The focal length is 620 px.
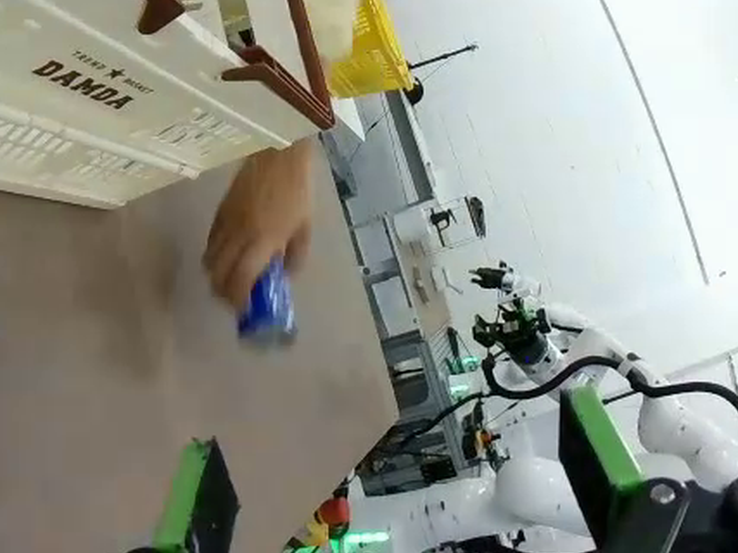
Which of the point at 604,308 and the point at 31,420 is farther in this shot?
the point at 604,308

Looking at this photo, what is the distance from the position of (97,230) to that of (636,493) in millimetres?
466

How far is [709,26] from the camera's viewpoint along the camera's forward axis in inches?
163.37

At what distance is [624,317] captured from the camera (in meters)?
4.459

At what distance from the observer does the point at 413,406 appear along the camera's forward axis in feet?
9.915

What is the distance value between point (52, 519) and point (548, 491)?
814mm

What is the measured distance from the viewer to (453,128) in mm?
4755

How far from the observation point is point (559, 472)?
38.30 inches

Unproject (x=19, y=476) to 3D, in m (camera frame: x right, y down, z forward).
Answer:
(-0.208, 0.120, 0.319)

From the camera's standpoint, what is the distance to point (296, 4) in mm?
469

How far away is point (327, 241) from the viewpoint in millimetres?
1119

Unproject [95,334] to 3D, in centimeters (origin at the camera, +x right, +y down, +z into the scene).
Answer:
(-20.4, 4.4, 43.5)

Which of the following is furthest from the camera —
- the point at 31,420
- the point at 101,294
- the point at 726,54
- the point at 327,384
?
the point at 726,54

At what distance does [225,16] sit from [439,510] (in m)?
0.863

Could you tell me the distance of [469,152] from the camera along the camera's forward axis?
4.725m

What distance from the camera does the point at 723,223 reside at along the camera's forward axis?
13.794 feet

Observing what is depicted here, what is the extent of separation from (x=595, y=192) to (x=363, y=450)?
4.026m

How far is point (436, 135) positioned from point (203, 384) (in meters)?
4.438

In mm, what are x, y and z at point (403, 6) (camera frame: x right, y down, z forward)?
(284, -2254, 4868)

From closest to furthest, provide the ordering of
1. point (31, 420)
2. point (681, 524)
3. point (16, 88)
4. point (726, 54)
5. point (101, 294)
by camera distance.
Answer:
point (681, 524)
point (16, 88)
point (31, 420)
point (101, 294)
point (726, 54)

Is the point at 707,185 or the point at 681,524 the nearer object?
the point at 681,524

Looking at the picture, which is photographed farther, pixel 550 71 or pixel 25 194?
pixel 550 71

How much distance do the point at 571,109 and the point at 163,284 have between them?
4.532m
